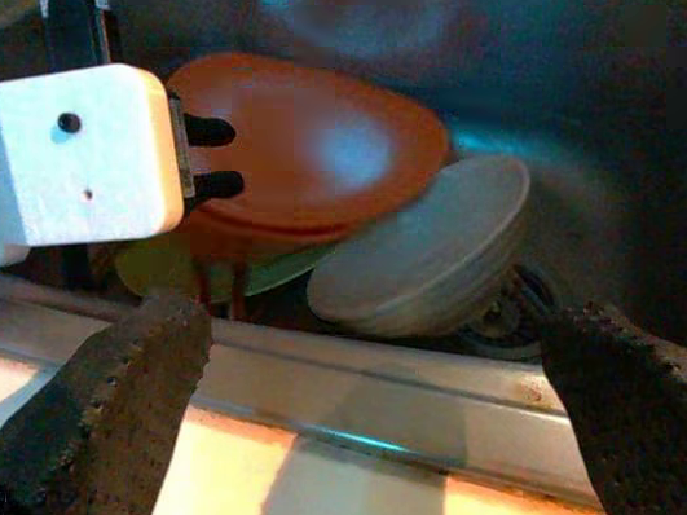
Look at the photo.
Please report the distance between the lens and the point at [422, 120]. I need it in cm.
38.4 cm
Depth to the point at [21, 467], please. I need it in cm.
5.6 cm
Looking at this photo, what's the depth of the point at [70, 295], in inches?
6.6 in
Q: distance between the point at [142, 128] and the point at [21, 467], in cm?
8.9 cm
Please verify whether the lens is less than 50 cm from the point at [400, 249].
yes
